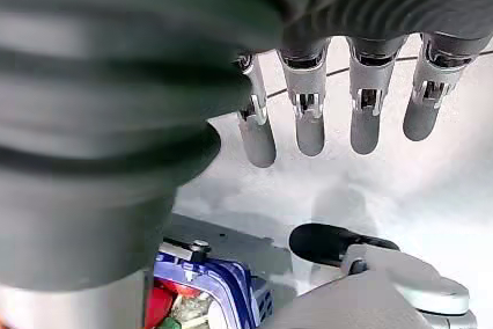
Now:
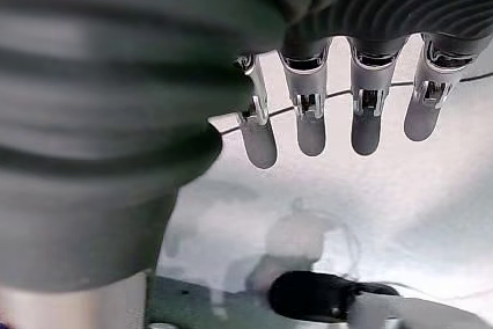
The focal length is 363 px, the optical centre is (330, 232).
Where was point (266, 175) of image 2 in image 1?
[329, 214]
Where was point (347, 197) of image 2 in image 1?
[402, 209]
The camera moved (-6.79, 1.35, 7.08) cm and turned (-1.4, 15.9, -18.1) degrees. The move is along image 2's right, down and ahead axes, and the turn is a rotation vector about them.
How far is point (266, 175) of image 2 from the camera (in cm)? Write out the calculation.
Match in image 1: (329, 214)
Lens distortion: small
Corrected for the turn = (329, 214) rotated by (1.4, -15.9, 18.1) degrees = (235, 189)
Shift in x = 235 - 266 = -31 px
Pixels from centre = 235 - 330 = -95 px
Depth = (focal length · move right - pixels from centre · move ahead) / shift = (363 · (-6.79) - (-95) · 7.08) / (-31) = (-2464.77 - (-672.6)) / (-31) = -1792.17 / (-31) = 57.8 cm
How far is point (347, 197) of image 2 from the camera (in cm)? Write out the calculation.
Match in image 1: (402, 209)
Lens distortion: small
Corrected for the turn = (402, 209) rotated by (1.4, -15.9, 18.1) degrees = (307, 208)
Shift in x = 307 - 347 = -40 px
Pixels from centre = 307 - 330 = -23 px
Depth = (focal length · move right - pixels from centre · move ahead) / shift = (363 · (-6.79) - (-23) · 7.08) / (-40) = (-2464.77 - (-162.84)) / (-40) = -2301.93 / (-40) = 57.5 cm
